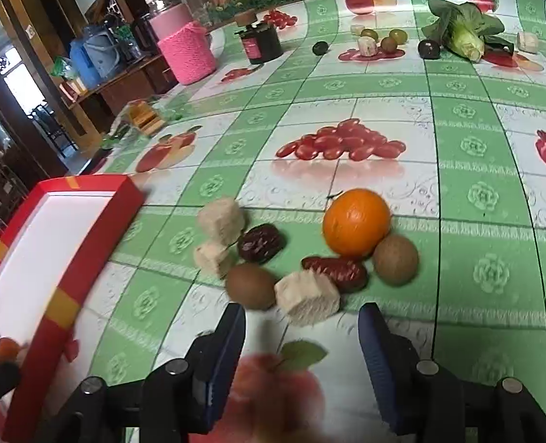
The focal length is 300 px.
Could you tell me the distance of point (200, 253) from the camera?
16.6 cm

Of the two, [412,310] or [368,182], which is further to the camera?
[368,182]

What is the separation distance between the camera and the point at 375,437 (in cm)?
8.8

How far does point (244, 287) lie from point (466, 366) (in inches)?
4.14

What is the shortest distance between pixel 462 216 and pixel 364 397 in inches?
4.23

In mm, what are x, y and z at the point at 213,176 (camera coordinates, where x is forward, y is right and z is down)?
(240, -49, -37)

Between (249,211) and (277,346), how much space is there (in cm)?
9.5

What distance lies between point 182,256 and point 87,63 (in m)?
1.78

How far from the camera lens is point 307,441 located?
0.315 feet

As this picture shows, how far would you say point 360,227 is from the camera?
126 mm

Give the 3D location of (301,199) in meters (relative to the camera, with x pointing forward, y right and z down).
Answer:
(0.189, 0.018, -0.014)

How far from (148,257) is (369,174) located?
16.4cm

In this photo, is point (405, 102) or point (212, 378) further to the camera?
point (405, 102)

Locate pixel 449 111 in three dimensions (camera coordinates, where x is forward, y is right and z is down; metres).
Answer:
(0.200, 0.141, -0.092)

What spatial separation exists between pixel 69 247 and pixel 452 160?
1.116ft

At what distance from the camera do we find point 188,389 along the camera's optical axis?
0.07 meters

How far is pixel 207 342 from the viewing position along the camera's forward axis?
0.09 metres

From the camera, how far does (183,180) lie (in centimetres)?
25.5

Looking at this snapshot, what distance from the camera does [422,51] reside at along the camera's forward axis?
10.89 inches

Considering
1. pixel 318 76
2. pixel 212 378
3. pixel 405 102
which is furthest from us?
pixel 318 76

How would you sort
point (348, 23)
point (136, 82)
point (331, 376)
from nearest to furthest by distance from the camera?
point (331, 376) < point (348, 23) < point (136, 82)

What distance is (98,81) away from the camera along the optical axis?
138.0 cm

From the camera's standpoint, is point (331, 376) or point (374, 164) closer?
point (331, 376)
